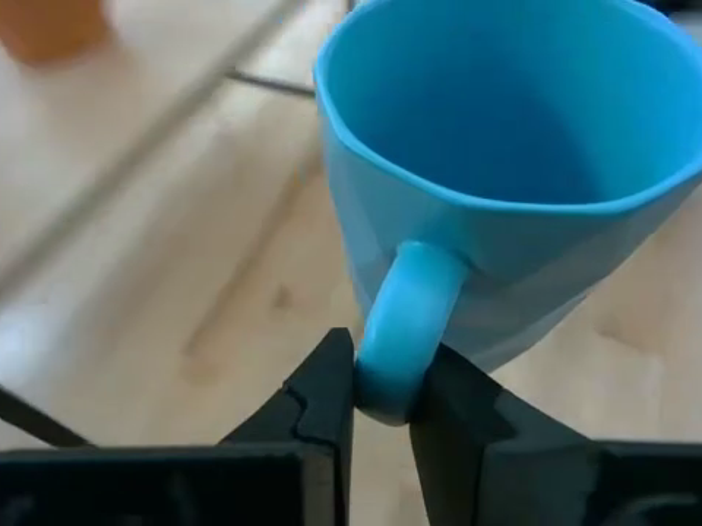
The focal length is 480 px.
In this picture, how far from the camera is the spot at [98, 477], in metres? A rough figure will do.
0.03 m
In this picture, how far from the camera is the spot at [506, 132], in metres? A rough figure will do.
0.16 m
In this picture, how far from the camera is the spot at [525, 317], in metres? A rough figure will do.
0.12 m
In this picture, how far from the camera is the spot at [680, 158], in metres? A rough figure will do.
0.11 m
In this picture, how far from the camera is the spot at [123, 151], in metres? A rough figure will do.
0.27 m
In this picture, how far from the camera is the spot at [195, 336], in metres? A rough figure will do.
0.36 m
